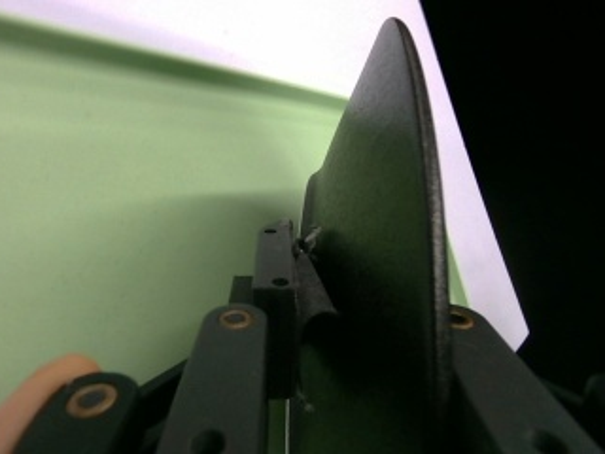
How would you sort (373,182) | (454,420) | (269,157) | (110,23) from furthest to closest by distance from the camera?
(269,157) > (110,23) > (373,182) > (454,420)

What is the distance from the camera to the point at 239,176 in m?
0.214

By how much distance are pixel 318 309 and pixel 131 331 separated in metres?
0.094

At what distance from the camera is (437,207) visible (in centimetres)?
6.6

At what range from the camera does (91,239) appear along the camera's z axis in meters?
0.147

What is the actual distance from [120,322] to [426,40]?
1.700 ft

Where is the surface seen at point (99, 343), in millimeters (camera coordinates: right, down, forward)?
(-71, 41, 140)

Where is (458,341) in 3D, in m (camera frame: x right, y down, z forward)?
(0.026, 0.019, 0.069)

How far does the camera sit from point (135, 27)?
18.8 centimetres

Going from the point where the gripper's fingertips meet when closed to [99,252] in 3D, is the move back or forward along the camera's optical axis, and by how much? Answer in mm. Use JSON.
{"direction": "forward", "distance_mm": 35}

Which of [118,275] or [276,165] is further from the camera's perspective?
[276,165]

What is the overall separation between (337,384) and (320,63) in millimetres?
280

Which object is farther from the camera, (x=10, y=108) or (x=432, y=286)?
(x=10, y=108)

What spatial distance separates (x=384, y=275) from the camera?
0.245 ft

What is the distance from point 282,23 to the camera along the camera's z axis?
28.8 centimetres

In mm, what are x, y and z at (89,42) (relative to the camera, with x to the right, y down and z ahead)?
(-85, -74, 158)

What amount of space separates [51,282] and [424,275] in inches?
4.91

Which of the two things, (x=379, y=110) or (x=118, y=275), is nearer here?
(x=379, y=110)

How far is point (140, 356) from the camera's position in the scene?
0.493 feet

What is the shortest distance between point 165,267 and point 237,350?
113mm

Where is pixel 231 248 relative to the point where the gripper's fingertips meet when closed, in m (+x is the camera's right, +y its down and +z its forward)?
(-0.040, 0.004, 0.085)

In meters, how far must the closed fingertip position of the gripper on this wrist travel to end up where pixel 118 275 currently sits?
0.085

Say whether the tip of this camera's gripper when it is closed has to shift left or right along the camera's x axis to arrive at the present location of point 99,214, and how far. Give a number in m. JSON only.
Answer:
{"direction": "left", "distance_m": 0.082}

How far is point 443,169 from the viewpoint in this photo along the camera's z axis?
0.457m

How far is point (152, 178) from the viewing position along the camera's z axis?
173 millimetres

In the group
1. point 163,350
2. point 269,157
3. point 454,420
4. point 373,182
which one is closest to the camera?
point 454,420

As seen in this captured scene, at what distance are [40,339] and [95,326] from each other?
0.058 ft
